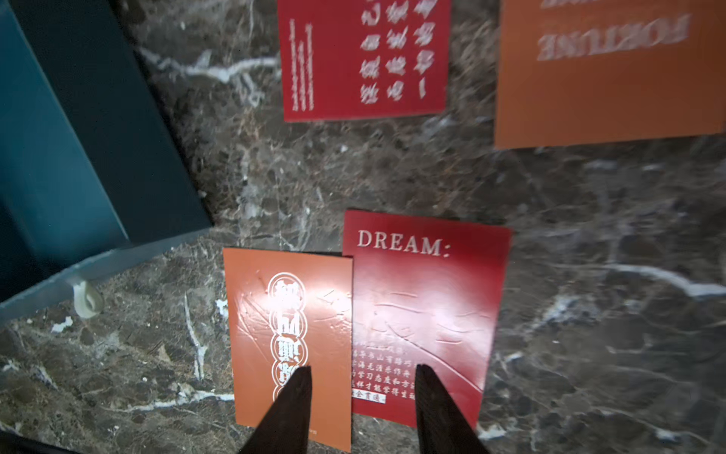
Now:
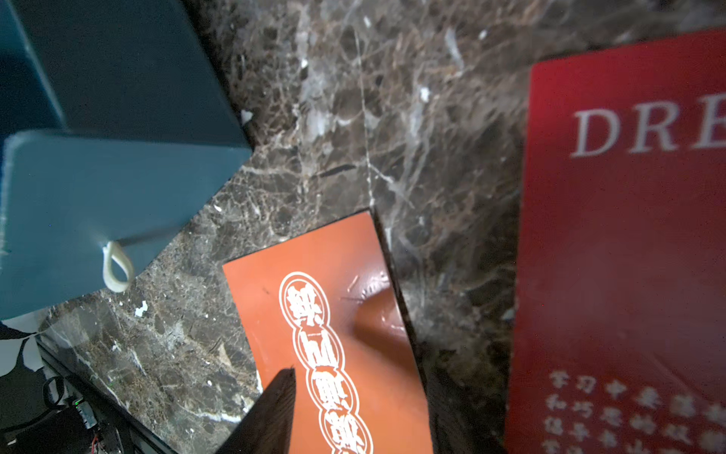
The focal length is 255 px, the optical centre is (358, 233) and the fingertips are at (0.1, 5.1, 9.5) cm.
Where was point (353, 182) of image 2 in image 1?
[271, 244]
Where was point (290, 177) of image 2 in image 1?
[232, 235]
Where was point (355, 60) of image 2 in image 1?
[274, 186]
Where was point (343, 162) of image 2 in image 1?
[266, 233]
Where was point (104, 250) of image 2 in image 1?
[75, 287]
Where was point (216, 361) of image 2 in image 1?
[154, 360]
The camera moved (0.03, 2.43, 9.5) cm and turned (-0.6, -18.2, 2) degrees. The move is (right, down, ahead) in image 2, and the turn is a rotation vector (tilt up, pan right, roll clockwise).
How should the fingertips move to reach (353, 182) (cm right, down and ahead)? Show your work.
In image 1: (271, 244)
Lens distortion: small
Corrected for the turn = (271, 244) rotated by (0.6, 18.2, -2) degrees = (356, 242)
Disparity in y = 242 - 182 = 60 px
Pixels from centre = 242 - 233 = 9 px
Depth = (focal length × move down - pixels from centre × move ahead) / disparity = (255 × 2.43 - 9 × 9.5) / 60 = (619.65 - 85.5) / 60 = 534.15 / 60 = 8.9 cm
Right of the camera ≈ -0.2 cm
Down from the camera ≈ -1.6 cm
From the fingertips = (right, down, depth) - fingertips = (-0.2, -1.6, 8.9) - (0.1, 5.1, 9.5) = (-0.3, -6.7, -0.6) cm
Between the fingers? no
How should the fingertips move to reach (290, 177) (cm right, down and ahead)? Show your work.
In image 1: (232, 235)
Lens distortion: small
Corrected for the turn = (232, 235) rotated by (0.6, 18.2, -2) degrees = (322, 235)
Disparity in y = 235 - 177 = 58 px
Pixels from centre = 235 - 233 = 2 px
Depth = (focal length × move down - pixels from centre × move ahead) / disparity = (255 × 2.43 - 2 × 9.5) / 58 = (619.65 - 19) / 58 = 600.65 / 58 = 10.4 cm
Right of the camera ≈ -2.8 cm
Down from the camera ≈ -2.1 cm
From the fingertips = (right, down, depth) - fingertips = (-2.8, -2.1, 10.4) - (0.1, 5.1, 9.5) = (-2.9, -7.2, 0.9) cm
Between the fingers? no
